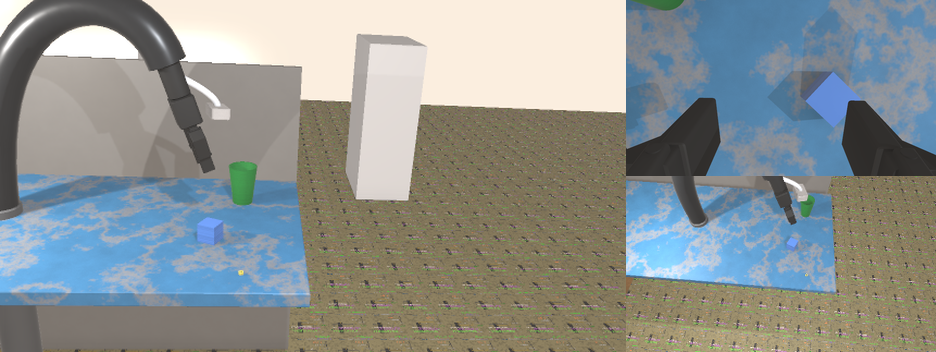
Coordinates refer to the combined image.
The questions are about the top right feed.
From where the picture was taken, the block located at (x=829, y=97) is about 21.5 cm away.
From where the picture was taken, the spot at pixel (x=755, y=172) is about 26.0 cm away.
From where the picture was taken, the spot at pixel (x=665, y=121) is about 25.0 cm away.
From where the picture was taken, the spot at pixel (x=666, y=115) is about 25.0 cm away.
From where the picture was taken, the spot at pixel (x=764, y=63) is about 24.9 cm away.
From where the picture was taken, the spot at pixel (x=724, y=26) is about 24.4 cm away.
